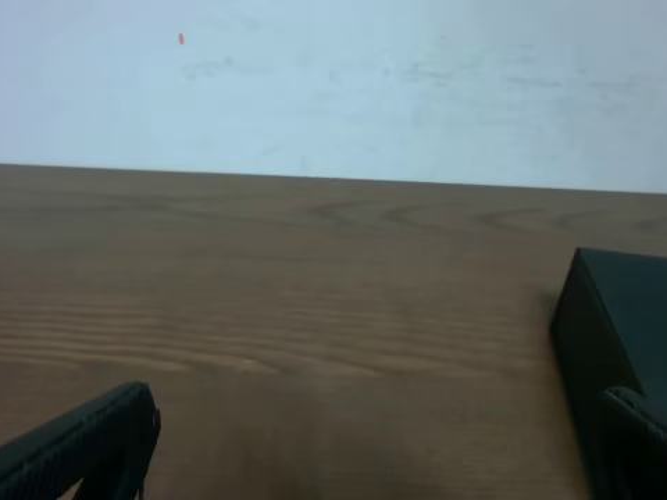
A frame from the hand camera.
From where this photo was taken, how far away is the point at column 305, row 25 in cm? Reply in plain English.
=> Close to 52.1 cm.
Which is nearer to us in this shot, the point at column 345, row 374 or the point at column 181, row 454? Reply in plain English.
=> The point at column 181, row 454 is in front.
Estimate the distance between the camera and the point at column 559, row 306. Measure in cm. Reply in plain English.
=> The depth is 33.5 cm.
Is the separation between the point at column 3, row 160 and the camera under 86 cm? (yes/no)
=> yes
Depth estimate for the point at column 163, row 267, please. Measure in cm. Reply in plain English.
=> It's about 43.5 cm away.
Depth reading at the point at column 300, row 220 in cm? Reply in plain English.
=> The camera is 51.3 cm from the point at column 300, row 220.
